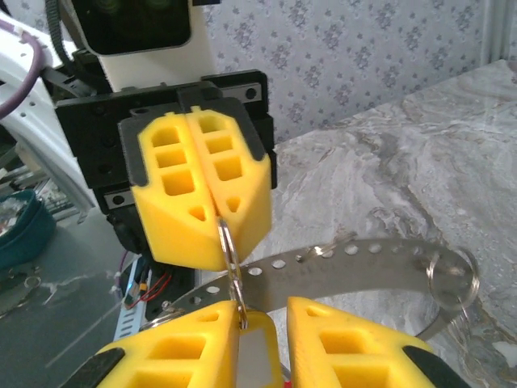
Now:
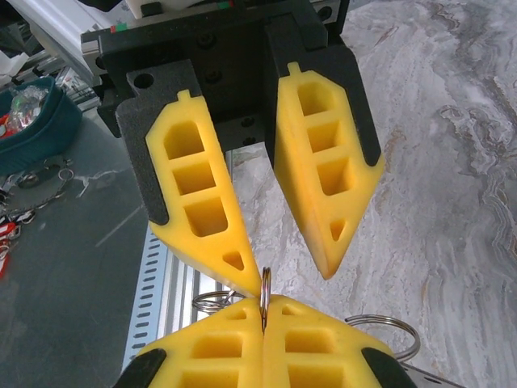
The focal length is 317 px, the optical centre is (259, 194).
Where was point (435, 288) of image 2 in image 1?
hidden
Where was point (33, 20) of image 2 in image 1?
[38, 148]
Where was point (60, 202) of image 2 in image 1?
[21, 311]
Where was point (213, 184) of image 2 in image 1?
moved
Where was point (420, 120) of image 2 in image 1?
[358, 220]
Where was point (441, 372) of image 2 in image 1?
out of view
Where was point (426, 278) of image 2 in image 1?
hidden
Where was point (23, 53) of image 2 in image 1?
[3, 169]
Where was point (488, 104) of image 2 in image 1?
[406, 205]
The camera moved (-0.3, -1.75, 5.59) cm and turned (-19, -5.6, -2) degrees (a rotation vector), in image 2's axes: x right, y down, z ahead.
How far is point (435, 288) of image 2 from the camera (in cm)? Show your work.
Same point in image 1: hidden, so can't triangulate
Estimated depth ≈ 26.6 cm
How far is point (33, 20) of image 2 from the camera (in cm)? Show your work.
Same point in image 1: (38, 148)
Lens distortion: small
Without the rotation = (38, 148) rotated by (19, 5.6, 2) degrees = (64, 30)
Shift in x = 64 − 33 = 31 px
Pixels from centre = 64 − 259 = -195 px
Depth = (focal length × move right − pixels from centre × move ahead) ÷ shift = (317 × (-0.3) − (-195) × 5.59) ÷ 31 = (-95.1 − (-1090.05)) ÷ 31 = 994.95 ÷ 31 = 32.1 cm
